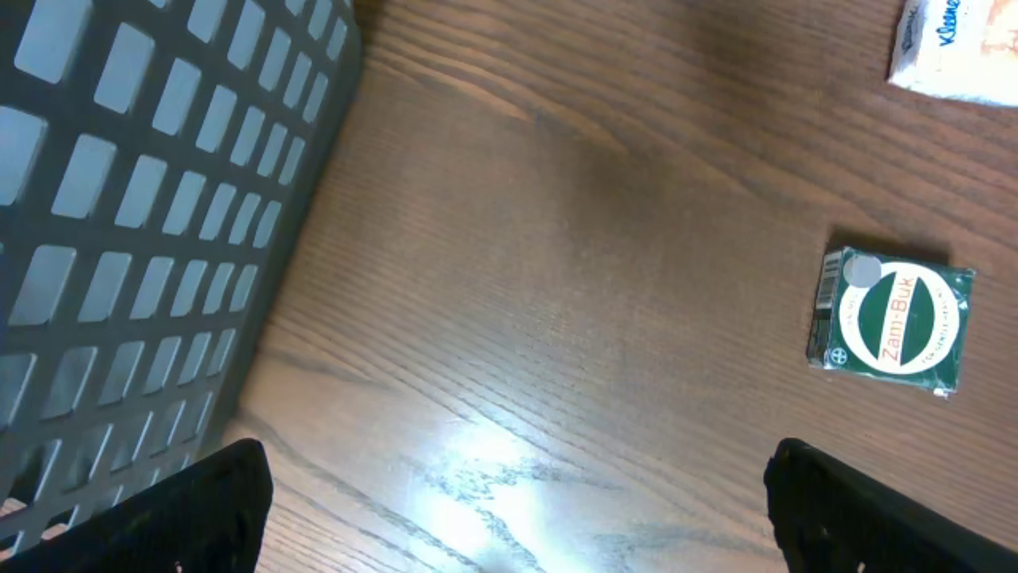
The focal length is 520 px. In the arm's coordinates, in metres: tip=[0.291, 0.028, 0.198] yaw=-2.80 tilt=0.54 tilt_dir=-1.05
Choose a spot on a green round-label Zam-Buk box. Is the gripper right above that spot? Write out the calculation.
Green round-label Zam-Buk box: pixel (893, 301)
Where the gripper would land: (547, 374)
Error right in the picture ≈ 0.174 m
Error up in the picture ≈ 0.042 m
Picture right, in the arm's axes = (cos(yaw), sin(yaw)) = (cos(-2.80), sin(-2.80)) = (-0.942, -0.335)
Picture up, in the arm's axes = (-sin(yaw), cos(yaw)) = (0.335, -0.942)
Move = error right × picture right + error up × picture up = 0.174 × (-0.942, -0.335) + 0.042 × (0.335, -0.942) = (-0.150, -0.098) m
Target = tip + move = (0.291, 0.028) + (-0.150, -0.098) = (0.141, -0.070) m
Length of the move = √((-0.150)² + (-0.098)²) = 0.179 m
Lined up (within 0.02 m)? 0.179 ≥ 0.02, so no
